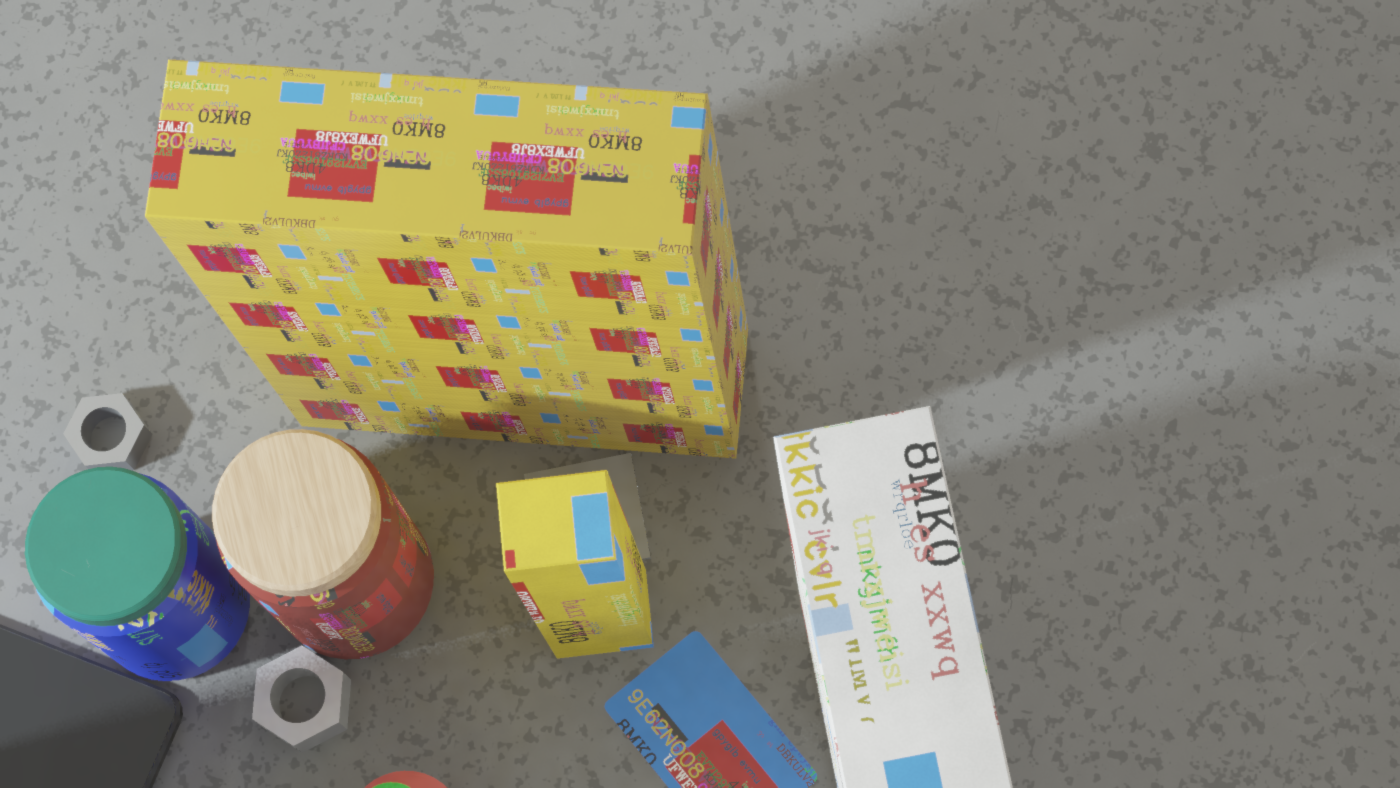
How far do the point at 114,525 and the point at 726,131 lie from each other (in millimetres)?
350

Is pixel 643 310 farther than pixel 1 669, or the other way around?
pixel 1 669

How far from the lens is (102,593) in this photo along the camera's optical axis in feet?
3.986

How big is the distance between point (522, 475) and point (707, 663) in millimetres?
121

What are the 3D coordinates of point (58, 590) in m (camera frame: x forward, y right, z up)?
(1.217, -0.261, -0.080)

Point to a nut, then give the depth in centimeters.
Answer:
(273, 689), 131.6 centimeters

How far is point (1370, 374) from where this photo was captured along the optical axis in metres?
1.338

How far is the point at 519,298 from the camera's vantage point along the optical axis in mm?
1137

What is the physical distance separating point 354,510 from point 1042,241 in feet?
1.167

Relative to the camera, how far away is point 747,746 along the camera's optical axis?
1.311 metres

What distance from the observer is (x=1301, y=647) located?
1.307 meters

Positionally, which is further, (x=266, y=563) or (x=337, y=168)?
(x=266, y=563)

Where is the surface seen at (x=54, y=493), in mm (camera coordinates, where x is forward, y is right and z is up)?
(1228, -265, -41)

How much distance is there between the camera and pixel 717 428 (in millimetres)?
1298

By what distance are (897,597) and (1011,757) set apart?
30.4 centimetres

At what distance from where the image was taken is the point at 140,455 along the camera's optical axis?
4.474 ft

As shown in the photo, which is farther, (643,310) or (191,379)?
(191,379)

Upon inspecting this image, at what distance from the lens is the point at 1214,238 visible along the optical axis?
4.462 feet
